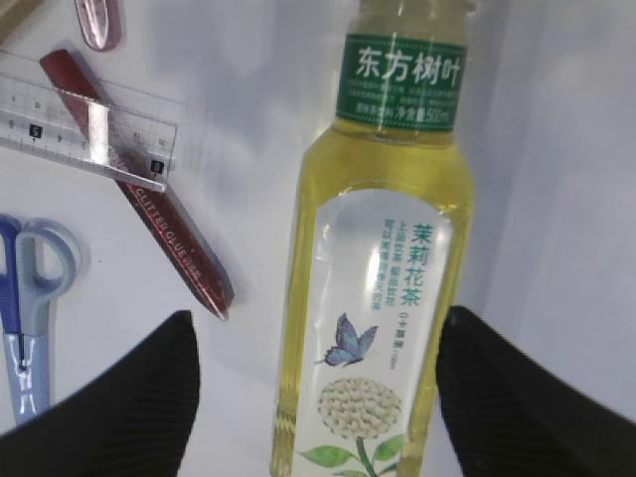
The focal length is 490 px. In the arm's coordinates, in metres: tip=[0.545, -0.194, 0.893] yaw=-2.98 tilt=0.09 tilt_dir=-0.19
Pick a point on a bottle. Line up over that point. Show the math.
Bottle: at (383, 258)
Spot straight below the gripper: (323, 253)
Error right in the image ≈ 0.018 m
Error up in the image ≈ 0.000 m
Image right, in the arm's axes = (cos(yaw), sin(yaw)) = (cos(-2.98), sin(-2.98)) = (-0.987, -0.161)
Image up, in the arm's axes = (-sin(yaw), cos(yaw)) = (0.161, -0.987)
Move = error right × image right + error up × image up = 0.018 × (-0.987, -0.161) + 0.000 × (0.161, -0.987) = (-0.018, -0.003) m
Target = tip + move = (0.545, -0.194) + (-0.018, -0.003) = (0.527, -0.197) m
Distance to move = √((-0.018)² + (-0.003)²) = 0.018 m
Lined up before moving (within 0.02 m)? 0.018 < 0.02, so yes
